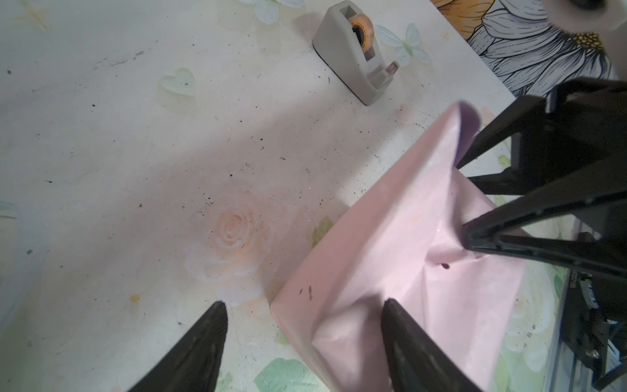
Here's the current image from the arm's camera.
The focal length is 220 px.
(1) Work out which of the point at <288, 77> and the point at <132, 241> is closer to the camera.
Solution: point at <132, 241>
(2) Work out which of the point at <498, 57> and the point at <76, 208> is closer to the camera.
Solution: point at <76, 208>
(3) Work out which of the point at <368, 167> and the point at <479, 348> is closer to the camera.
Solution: point at <479, 348>
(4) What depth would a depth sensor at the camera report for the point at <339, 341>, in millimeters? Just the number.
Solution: 87
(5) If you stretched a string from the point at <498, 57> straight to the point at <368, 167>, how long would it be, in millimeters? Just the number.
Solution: 478
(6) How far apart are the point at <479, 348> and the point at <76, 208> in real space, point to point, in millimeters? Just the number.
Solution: 282
